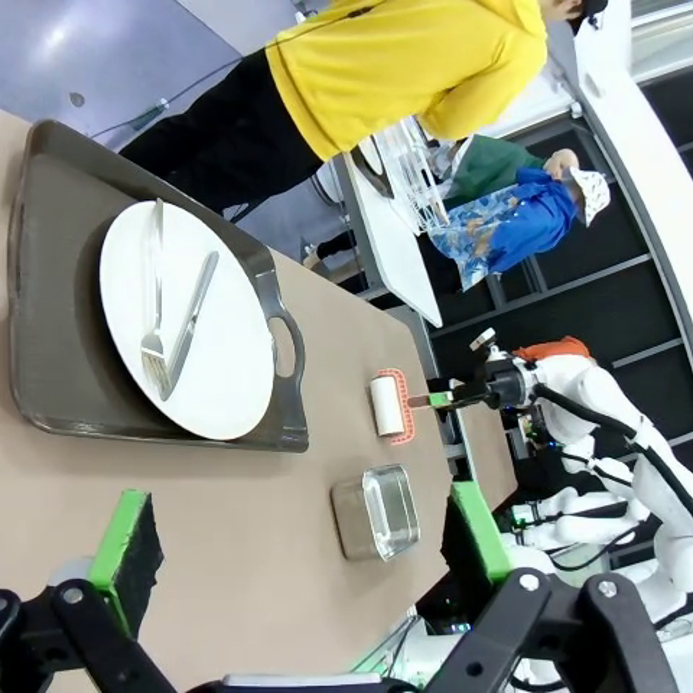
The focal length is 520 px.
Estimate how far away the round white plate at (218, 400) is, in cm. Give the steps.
Physical span ≈ 25.1 cm
Edges: (125, 211), (248, 431)
Span in the image = sqrt((248 - 125)^2 + (431 - 211)^2) = 252 px
Distance = focal length * physical span / span in the image = 520 * 25.1 / 252 = 51.8 cm
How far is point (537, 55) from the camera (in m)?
0.854
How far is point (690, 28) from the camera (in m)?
2.874
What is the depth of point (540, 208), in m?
1.855
